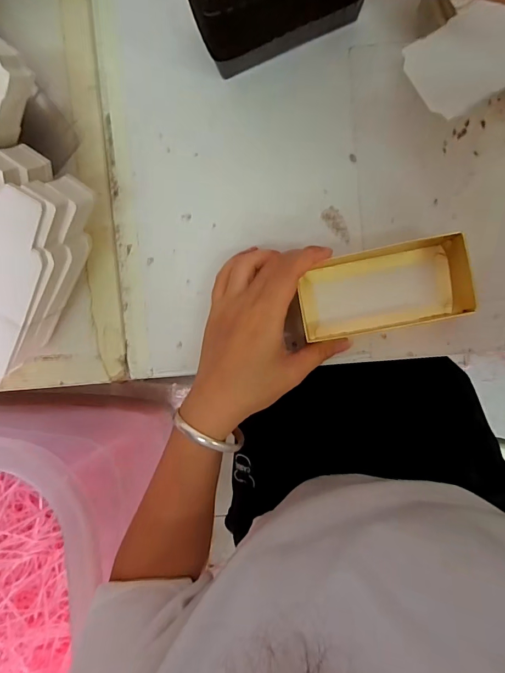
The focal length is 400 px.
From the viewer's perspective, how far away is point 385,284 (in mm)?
303

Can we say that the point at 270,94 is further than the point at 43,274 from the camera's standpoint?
Yes

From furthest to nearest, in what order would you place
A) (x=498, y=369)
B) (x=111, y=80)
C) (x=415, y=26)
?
(x=498, y=369) → (x=111, y=80) → (x=415, y=26)

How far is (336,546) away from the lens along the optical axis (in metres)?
0.27

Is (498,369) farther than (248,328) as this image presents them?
Yes

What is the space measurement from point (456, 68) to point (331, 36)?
10.5cm

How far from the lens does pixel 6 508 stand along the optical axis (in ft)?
1.80

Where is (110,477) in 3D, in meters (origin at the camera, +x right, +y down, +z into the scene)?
(-0.156, 0.155, 0.437)

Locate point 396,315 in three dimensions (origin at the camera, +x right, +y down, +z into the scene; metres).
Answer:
(0.110, -0.016, 0.303)

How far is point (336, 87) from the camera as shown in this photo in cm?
30.0

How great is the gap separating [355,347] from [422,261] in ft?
0.27

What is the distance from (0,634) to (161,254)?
56.7 cm

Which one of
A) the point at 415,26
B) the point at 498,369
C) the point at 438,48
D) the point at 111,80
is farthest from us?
the point at 498,369

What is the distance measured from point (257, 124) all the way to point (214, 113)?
0.114ft

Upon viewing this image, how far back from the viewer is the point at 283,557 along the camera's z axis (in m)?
0.26

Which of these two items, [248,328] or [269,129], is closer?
[248,328]

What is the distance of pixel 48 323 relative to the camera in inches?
11.77

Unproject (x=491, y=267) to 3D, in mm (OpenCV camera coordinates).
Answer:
(178, -52, 295)

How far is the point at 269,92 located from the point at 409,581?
1.138 feet

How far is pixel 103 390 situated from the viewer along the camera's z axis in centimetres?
72.0

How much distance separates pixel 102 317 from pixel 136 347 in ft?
0.12

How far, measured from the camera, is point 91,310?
12.87 inches

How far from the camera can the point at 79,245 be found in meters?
0.28
